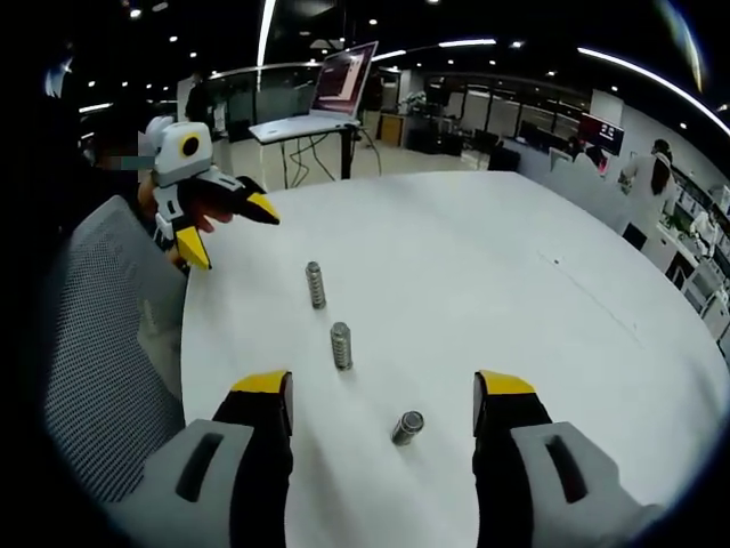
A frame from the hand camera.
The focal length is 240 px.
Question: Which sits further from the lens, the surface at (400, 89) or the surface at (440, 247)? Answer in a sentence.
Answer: Comparing the surface at (440, 247) with the surface at (400, 89), the object at greater depth is the surface at (400, 89).

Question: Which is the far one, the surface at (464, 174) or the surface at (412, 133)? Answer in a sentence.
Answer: Between the surface at (412, 133) and the surface at (464, 174), the one that lies farther from the camera is the surface at (412, 133).

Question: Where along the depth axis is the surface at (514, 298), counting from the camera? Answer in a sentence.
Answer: The camera's distance to the surface at (514, 298) comes out to 0.293 m.

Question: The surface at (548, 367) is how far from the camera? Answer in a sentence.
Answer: The surface at (548, 367) lies at roughly 0.206 m from the camera.

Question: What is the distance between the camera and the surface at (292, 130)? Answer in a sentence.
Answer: The estimated depth of the surface at (292, 130) from the camera is 0.499 m.

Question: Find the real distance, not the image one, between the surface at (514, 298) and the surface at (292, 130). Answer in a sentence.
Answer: Taking depth into account, the surface at (514, 298) and the surface at (292, 130) are 0.587 m apart.

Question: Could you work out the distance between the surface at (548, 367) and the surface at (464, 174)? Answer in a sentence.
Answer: From the surface at (548, 367) to the surface at (464, 174) it is 0.738 m.

